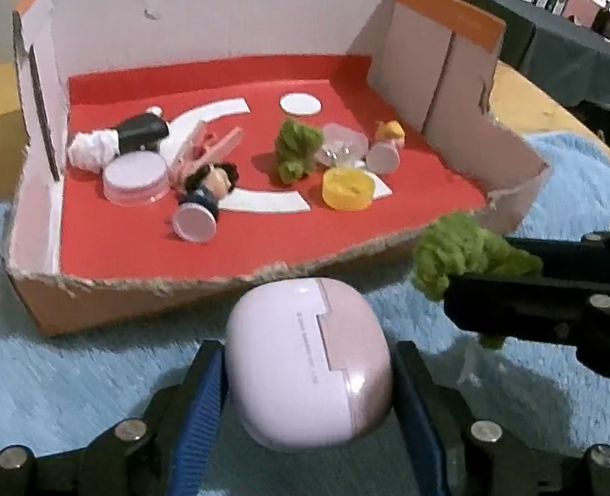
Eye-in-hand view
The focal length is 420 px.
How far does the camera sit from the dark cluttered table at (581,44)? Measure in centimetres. approximately 82.0 cm
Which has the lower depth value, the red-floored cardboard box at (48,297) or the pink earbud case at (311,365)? the pink earbud case
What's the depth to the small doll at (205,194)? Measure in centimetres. approximately 20.3 cm
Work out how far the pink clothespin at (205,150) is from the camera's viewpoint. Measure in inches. approximately 9.5 in
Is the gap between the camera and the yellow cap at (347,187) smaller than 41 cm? yes
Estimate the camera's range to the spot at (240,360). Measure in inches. approximately 4.2 in
